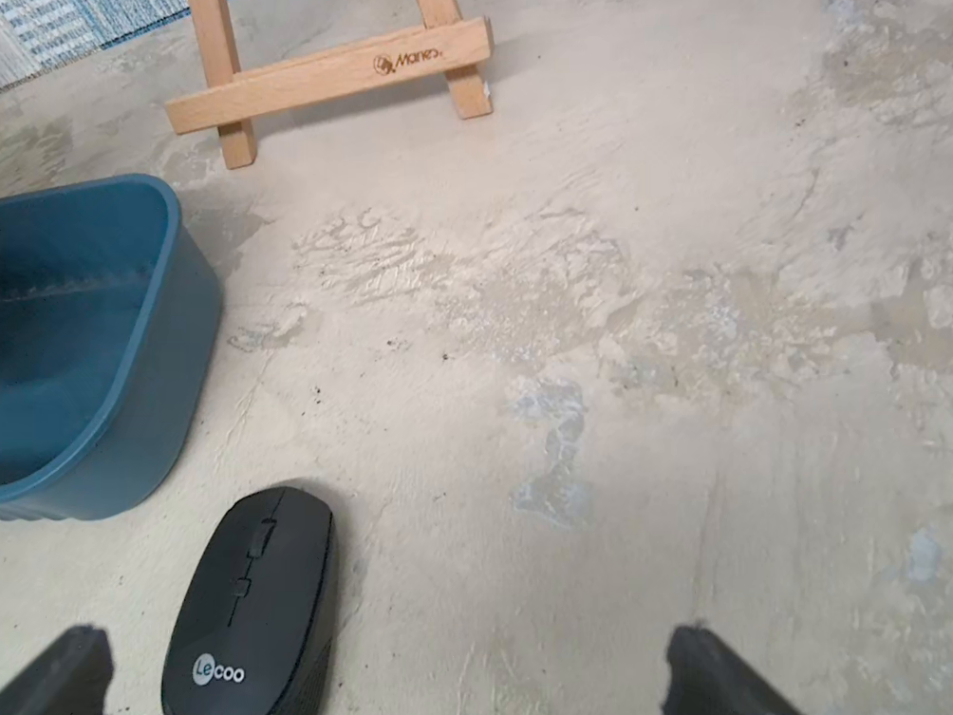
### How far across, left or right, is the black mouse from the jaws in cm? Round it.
From here, 5cm left.

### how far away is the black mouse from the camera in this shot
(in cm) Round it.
It's 23cm away.

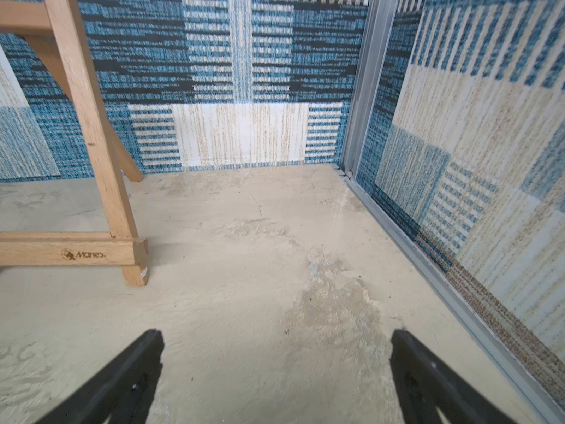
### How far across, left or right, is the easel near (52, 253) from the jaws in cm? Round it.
From here, 20cm left.

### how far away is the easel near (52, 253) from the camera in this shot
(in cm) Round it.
It's 21cm away.

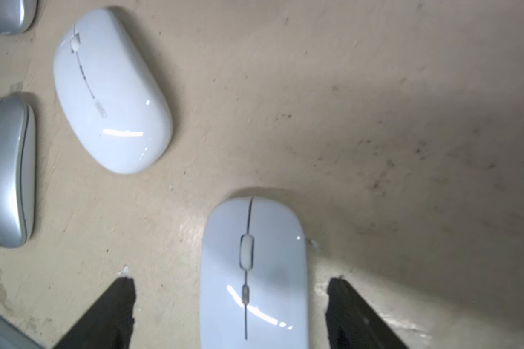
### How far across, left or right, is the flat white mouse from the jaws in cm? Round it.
From here, 1cm right.

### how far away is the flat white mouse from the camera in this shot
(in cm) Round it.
It's 14cm away.

